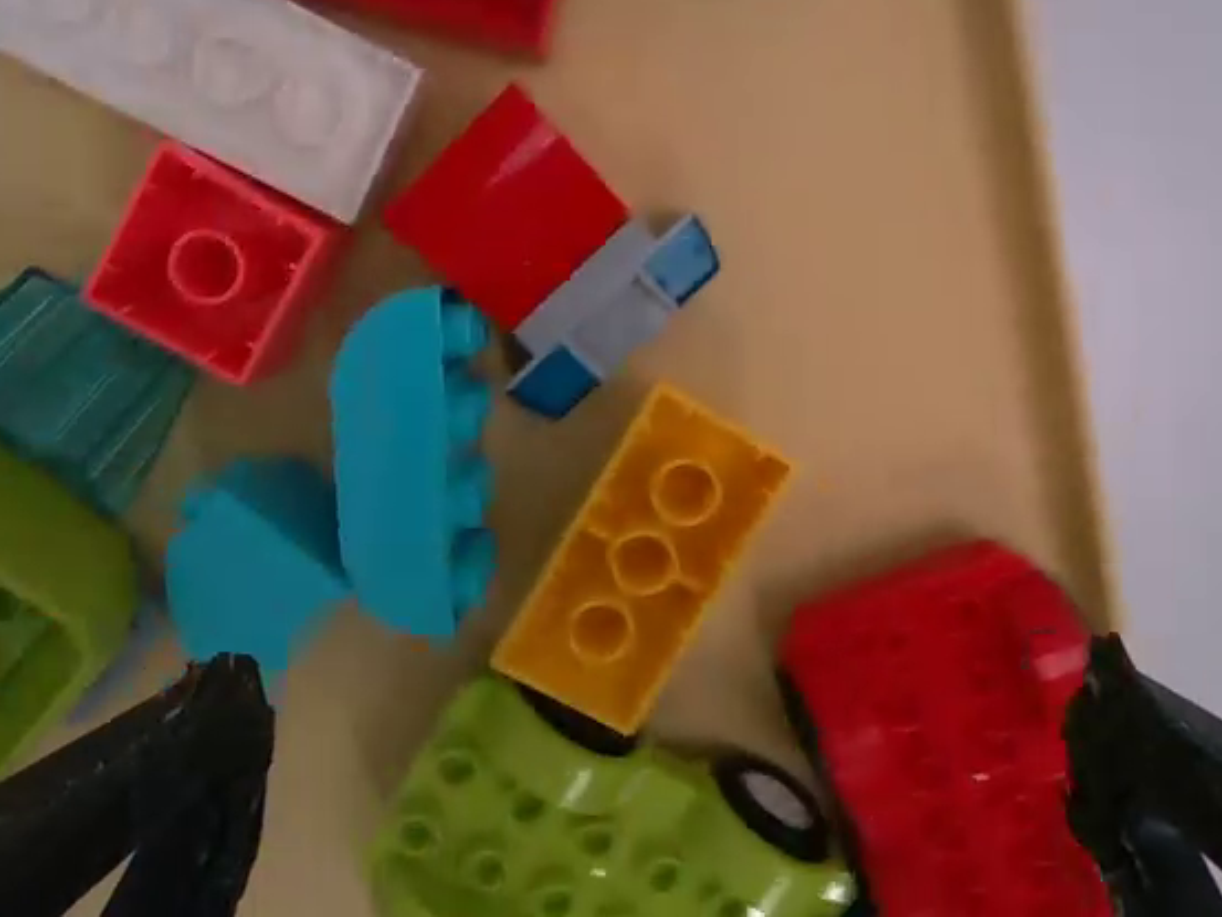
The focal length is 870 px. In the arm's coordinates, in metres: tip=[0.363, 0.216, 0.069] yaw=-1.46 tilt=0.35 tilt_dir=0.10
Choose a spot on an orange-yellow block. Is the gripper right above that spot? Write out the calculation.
Orange-yellow block: pixel (677, 502)
Spot straight below the gripper: (662, 537)
Gap right in the image ≈ 0.004 m
Gap up in the image ≈ 0.007 m
Image right, in the arm's axes = (cos(yaw), sin(yaw)) = (cos(-1.46), sin(-1.46)) = (0.111, -0.994)
Image up, in the arm's axes = (-sin(yaw), cos(yaw)) = (0.994, 0.111)
Move = gap right × image right + gap up × image up = 0.004 × (0.111, -0.994) + 0.007 × (0.994, 0.111) = (0.007, -0.003) m
Target = tip + move = (0.363, 0.216) + (0.007, -0.003) = (0.370, 0.213) m
Distance to move = √(0.007² + (-0.003)²) = 0.008 m
Lined up (within 0.02 m)? 0.008 < 0.02, so yes
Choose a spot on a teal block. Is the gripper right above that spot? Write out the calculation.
Teal block: pixel (407, 396)
Spot straight below the gripper: (662, 537)
Gap right in the image ≈ -0.043 m
Gap up in the image ≈ 0.029 m
Image right, in the arm's axes = (cos(yaw), sin(yaw)) = (cos(-1.46), sin(-1.46)) = (0.111, -0.994)
Image up, in the arm's axes = (-sin(yaw), cos(yaw)) = (0.994, 0.111)
Move = gap right × image right + gap up × image up = -0.043 × (0.111, -0.994) + 0.029 × (0.994, 0.111) = (0.024, 0.046) m
Target = tip + move = (0.363, 0.216) + (0.024, 0.046) = (0.387, 0.262) m
Distance to move = √(0.024² + 0.046²) = 0.052 m
Lined up (within 0.02 m)? 0.052 ≥ 0.02, so no
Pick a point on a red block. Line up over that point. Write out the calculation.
Red block: pixel (215, 266)
Spot straight below the gripper: (662, 537)
Gap right in the image ≈ -0.079 m
Gap up in the image ≈ 0.052 m
Image right, in the arm's axes = (cos(yaw), sin(yaw)) = (cos(-1.46), sin(-1.46)) = (0.111, -0.994)
Image up, in the arm's axes = (-sin(yaw), cos(yaw)) = (0.994, 0.111)
Move = gap right × image right + gap up × image up = -0.079 × (0.111, -0.994) + 0.052 × (0.994, 0.111) = (0.043, 0.084) m
Target = tip + move = (0.363, 0.216) + (0.043, 0.084) = (0.406, 0.300) m
Distance to move = √(0.043² + 0.084²) = 0.094 m
Lined up before the move (within 0.02 m)? 0.094 ≥ 0.02, so no
